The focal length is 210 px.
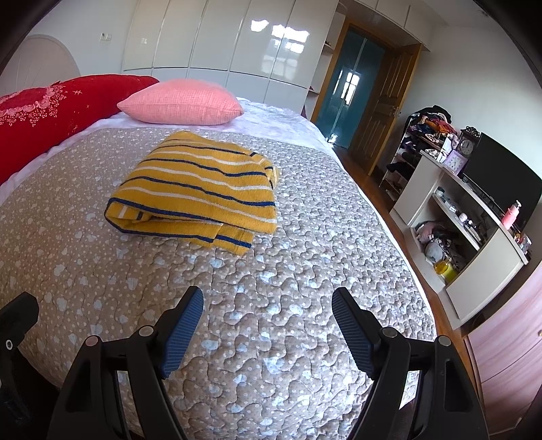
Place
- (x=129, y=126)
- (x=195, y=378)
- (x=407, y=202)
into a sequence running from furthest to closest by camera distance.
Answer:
(x=407, y=202)
(x=129, y=126)
(x=195, y=378)

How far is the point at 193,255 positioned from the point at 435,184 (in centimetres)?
163.3

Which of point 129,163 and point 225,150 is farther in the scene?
point 129,163

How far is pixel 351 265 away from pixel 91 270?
0.332 meters

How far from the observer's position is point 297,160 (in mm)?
518

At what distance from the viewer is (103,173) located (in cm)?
30.1

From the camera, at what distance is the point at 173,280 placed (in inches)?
7.68

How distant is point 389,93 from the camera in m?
1.894

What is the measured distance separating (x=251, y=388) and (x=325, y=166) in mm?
544

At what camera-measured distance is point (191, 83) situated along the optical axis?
509 millimetres

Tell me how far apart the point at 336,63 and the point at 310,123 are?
7.407 ft

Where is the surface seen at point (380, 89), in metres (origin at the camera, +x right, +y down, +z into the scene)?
(1.601, -2.041, 2.090)

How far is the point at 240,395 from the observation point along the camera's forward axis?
0.452 ft

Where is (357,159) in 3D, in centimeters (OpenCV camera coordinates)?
(130.7, -106.2, 267.3)

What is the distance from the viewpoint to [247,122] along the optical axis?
2.457ft

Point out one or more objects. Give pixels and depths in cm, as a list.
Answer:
- wooden door (376,112): 222.7 cm

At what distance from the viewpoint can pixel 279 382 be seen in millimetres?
151

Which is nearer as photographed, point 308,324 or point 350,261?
point 308,324
